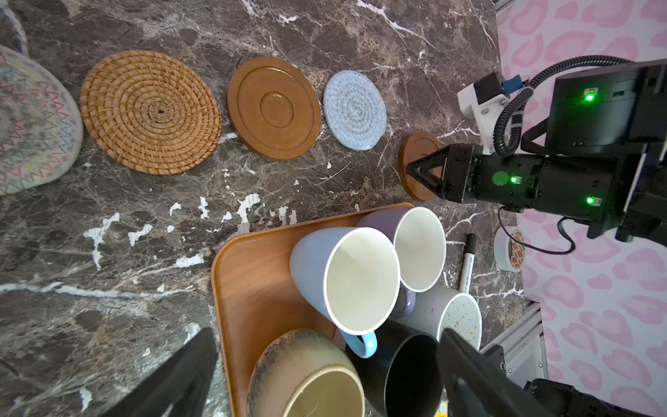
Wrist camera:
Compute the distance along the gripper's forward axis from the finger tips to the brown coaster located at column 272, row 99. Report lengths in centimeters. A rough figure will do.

Around 23cm.

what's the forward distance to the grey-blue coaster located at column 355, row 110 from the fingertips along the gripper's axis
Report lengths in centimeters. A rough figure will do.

Around 29cm.

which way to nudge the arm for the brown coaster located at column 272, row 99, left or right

Left.

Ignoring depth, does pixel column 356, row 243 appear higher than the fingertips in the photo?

Yes.

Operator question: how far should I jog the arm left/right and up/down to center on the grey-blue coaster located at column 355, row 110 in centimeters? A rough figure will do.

Right by 5cm / up by 6cm.

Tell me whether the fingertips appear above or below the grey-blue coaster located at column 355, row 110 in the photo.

Below.

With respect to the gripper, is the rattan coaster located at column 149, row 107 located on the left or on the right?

Left.

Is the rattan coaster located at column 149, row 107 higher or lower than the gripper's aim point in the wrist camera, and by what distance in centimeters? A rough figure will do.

Up by 7cm.

